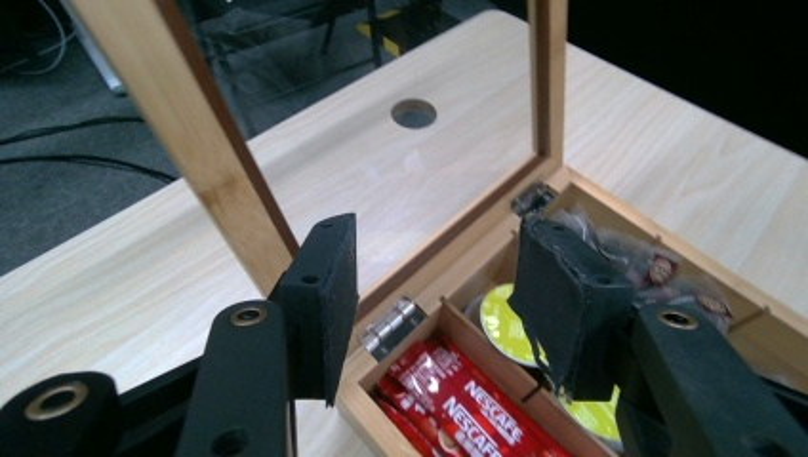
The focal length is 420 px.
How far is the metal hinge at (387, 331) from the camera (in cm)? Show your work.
Real size ≈ 3.6 cm
Edge pixels: (368, 351), (414, 305)
Size in the image = √((414 − 368)² + (351 − 305)²) = 65 px
Distance = focal length × real size ÷ size in the image = 420 × 3.6 ÷ 65 = 23.3 cm
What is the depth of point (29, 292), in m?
0.317
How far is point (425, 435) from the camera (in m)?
0.228
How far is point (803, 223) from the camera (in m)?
0.380
